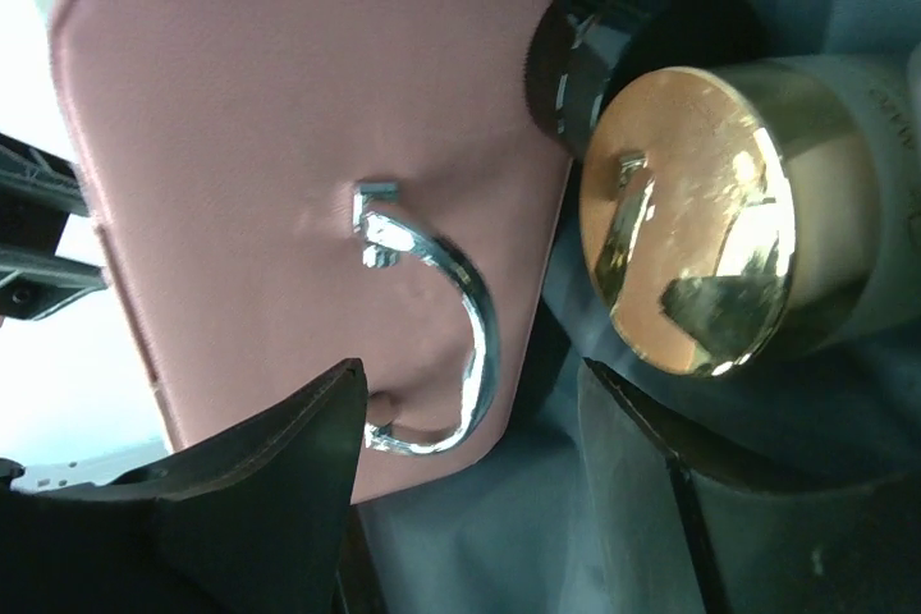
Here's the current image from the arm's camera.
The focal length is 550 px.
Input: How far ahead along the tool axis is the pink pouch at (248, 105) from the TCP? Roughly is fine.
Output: 1 inch
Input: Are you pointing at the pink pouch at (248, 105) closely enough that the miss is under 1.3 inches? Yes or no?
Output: No
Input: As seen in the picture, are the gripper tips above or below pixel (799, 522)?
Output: Above
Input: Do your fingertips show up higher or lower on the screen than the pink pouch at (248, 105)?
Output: Lower
